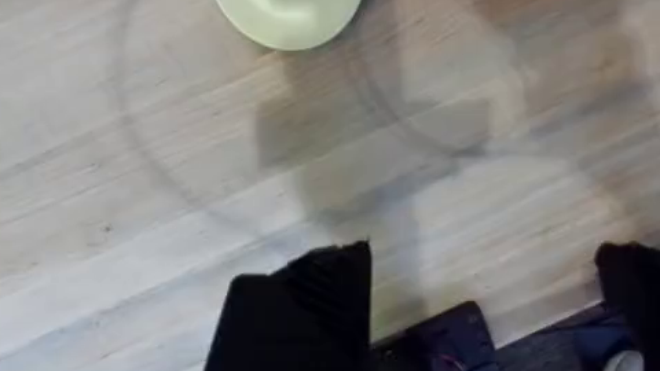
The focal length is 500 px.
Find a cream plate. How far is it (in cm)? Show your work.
Location: (286, 0)
Edges: (220, 8), (358, 8)
Size in pixels = 358 − 220 = 138 px
True size ≈ 10.2 cm
Distance from the camera = focal length × true size ÷ size in pixels = 500 × 10.2 ÷ 138 = 37.0 cm
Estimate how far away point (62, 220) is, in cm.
41.2
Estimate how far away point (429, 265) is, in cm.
48.2
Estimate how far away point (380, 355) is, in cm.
49.4
